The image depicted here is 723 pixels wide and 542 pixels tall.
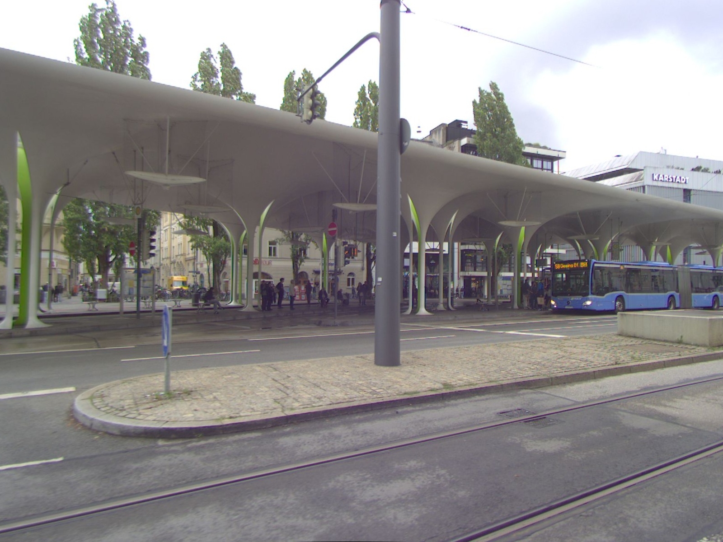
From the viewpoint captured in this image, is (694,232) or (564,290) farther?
(694,232)

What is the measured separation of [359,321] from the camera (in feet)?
59.8

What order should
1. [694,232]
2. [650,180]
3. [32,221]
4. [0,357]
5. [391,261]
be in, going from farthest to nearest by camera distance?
[650,180] → [694,232] → [32,221] → [0,357] → [391,261]

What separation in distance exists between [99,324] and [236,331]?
5033mm

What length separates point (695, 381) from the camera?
263 inches

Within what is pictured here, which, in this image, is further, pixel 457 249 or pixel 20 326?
pixel 457 249

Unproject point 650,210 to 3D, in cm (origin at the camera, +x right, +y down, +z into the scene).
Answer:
(1968, -396, 3070)

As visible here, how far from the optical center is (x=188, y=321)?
693 inches

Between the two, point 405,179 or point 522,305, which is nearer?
point 405,179

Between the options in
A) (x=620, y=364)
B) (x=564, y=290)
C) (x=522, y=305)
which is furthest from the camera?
(x=522, y=305)

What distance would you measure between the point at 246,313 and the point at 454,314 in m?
9.95

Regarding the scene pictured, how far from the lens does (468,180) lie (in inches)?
836

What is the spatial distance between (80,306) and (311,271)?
107 ft

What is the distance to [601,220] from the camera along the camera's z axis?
3380cm

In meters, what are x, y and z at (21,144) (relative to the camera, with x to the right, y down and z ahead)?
(-10.40, -3.73, 13.44)

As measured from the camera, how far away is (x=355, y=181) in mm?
23014

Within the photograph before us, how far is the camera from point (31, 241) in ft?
47.2

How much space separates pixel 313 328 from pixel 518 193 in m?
17.2

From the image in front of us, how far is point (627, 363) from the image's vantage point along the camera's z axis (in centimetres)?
780

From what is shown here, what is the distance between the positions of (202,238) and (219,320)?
97.0 ft

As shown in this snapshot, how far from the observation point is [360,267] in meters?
58.1

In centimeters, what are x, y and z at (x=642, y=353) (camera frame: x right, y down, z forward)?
(535, 151, 856)

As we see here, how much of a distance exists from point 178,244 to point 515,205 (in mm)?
65139
